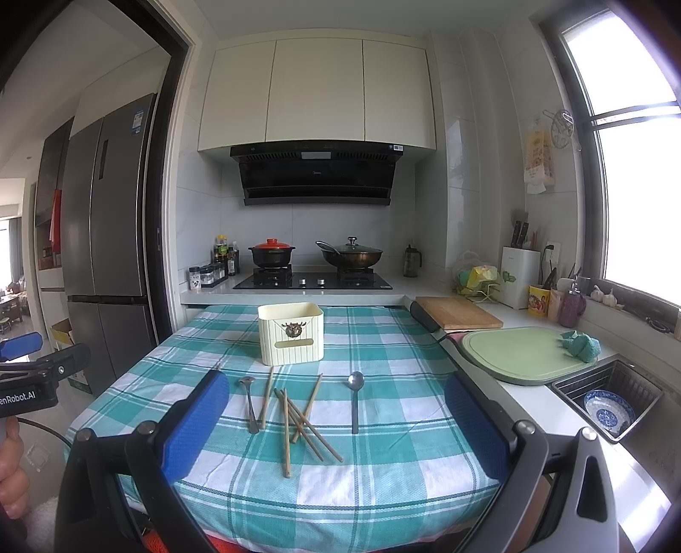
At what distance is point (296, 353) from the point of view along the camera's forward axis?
25.29 inches

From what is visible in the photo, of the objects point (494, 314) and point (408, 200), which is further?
point (408, 200)

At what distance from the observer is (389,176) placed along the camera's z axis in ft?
4.527

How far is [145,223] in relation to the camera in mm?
924

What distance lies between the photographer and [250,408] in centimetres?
45.1

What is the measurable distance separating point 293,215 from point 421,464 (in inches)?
59.96

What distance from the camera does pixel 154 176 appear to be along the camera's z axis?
2.865 feet

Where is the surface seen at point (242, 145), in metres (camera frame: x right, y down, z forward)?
(-0.477, -0.759, 1.120)

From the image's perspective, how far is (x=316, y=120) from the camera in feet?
3.616

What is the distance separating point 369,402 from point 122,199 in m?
1.364

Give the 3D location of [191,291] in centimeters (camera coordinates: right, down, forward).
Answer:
(-69.0, -1.3, 111.6)

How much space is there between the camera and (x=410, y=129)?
112.5 centimetres

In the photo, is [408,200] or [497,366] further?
[408,200]

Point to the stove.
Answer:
(313,281)

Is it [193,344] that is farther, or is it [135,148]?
[135,148]

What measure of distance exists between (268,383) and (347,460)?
0.892 feet

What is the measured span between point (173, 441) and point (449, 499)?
36.9 cm

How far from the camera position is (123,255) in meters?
0.961
